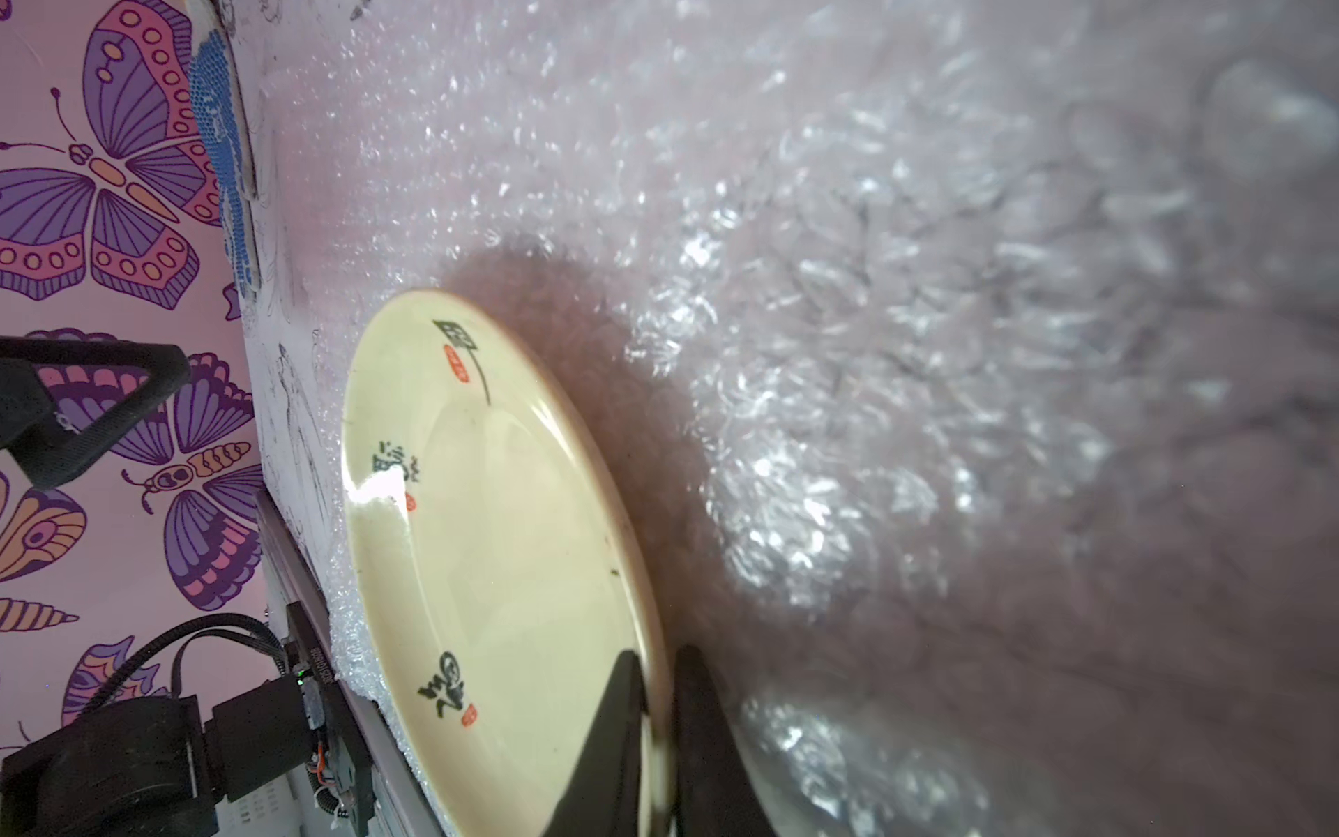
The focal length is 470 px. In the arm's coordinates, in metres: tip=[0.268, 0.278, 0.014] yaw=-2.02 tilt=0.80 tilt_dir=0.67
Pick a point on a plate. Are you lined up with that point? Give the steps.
Plate: at (492, 543)
Where the gripper would land if lowered vertically: (682, 664)
Error right in the image ~ -0.071 m
Error up in the image ~ 0.006 m
Image right, in the arm's axes = (cos(yaw), sin(yaw)) = (cos(-2.02), sin(-2.02)) = (-0.434, -0.901)
Image up, in the arm's axes = (-sin(yaw), cos(yaw)) = (0.901, -0.434)
Move = error right * image right + error up * image up = -0.071 * (-0.434, -0.901) + 0.006 * (0.901, -0.434) = (0.036, 0.061) m
Target = tip + move = (0.268, 0.278) + (0.036, 0.061) = (0.304, 0.339) m
Distance to move = sqrt(0.036**2 + 0.061**2) = 0.071 m
Lined up (within 0.02 m)? 0.071 >= 0.02, so no
